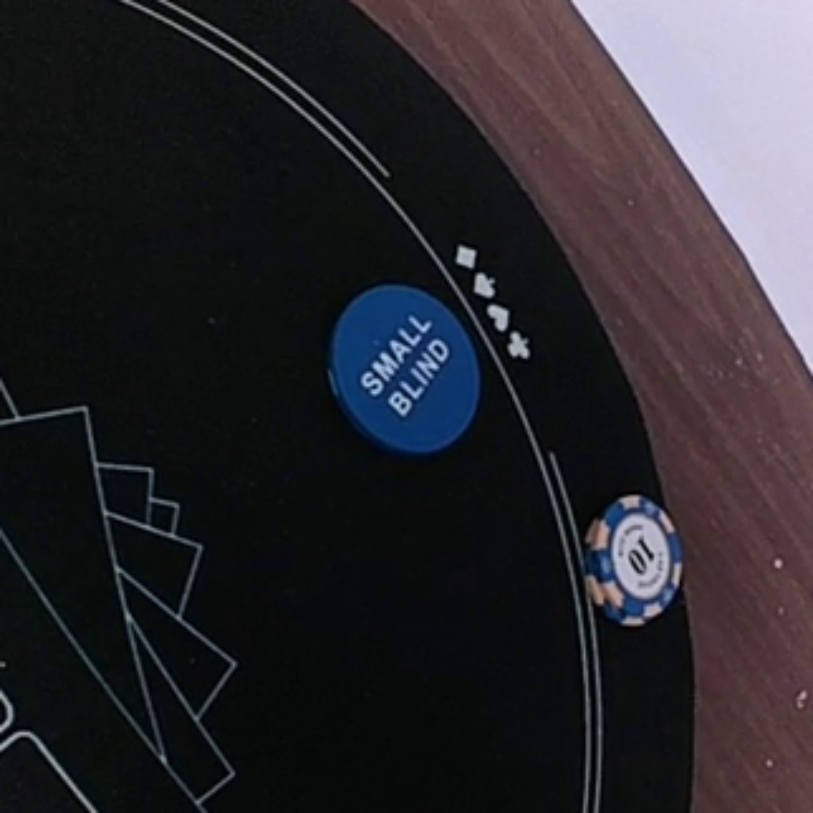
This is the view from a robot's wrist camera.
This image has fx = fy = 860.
How wide do my fingers need to spread to hold the blue small-blind disc at column 402, row 362? About 5 centimetres
For this photo, is the blue small-blind disc at column 402, row 362 or the chip at column 632, row 544 closer to the camera? The blue small-blind disc
